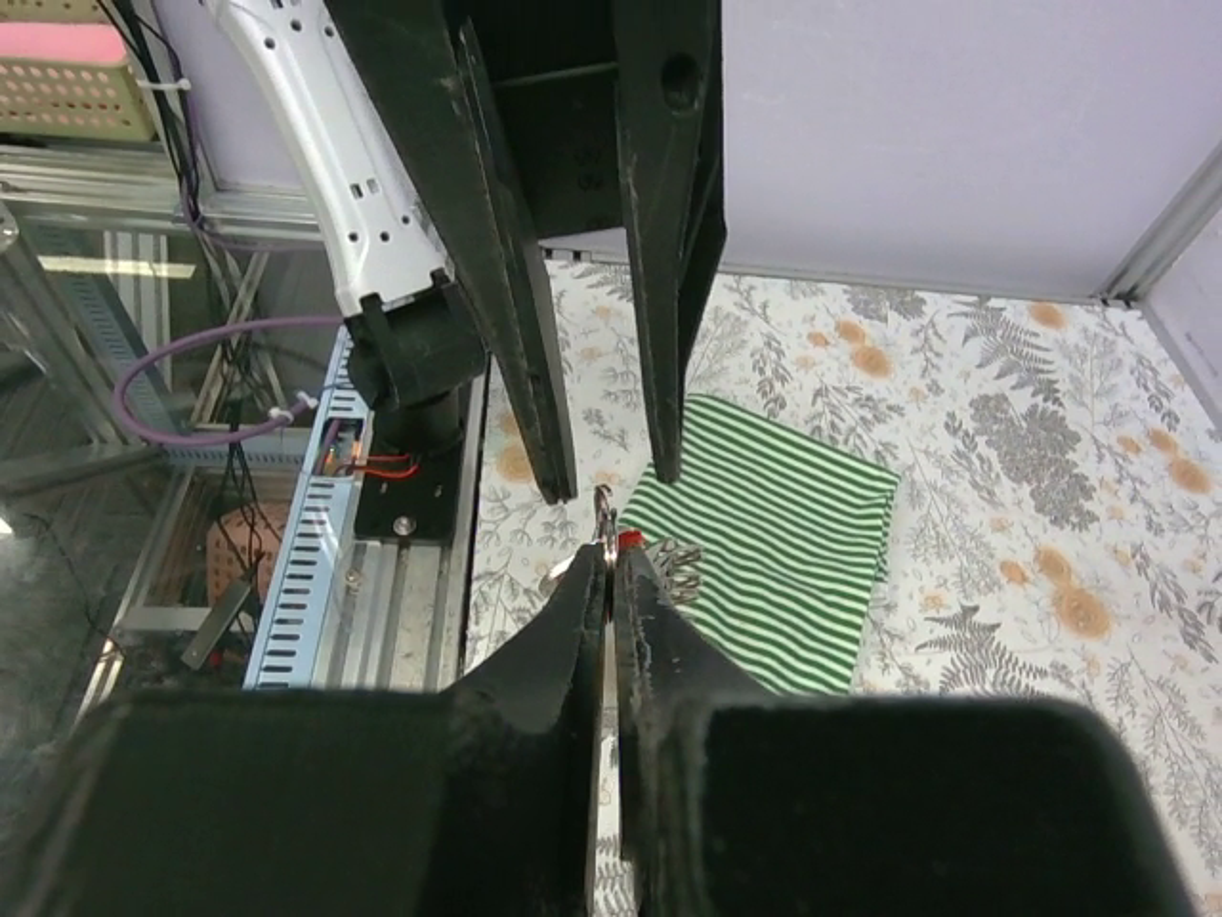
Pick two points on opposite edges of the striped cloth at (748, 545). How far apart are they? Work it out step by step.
Actual size ≈ 18.9 cm
Edges: (631, 497), (869, 595)
Size in the image = √((869 − 631)² + (595 − 497)²) = 257 px
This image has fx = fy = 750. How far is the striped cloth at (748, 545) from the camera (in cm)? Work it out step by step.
Depth = focal length × actual size / size in the image = 750 × 18.9 / 257 = 55.2 cm
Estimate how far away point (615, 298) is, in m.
0.720
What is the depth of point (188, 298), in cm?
72.7
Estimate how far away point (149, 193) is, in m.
0.728
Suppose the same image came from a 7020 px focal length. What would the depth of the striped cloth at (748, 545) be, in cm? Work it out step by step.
Depth = focal length × actual size / size in the image = 7020 × 18.9 / 257 = 516.3 cm
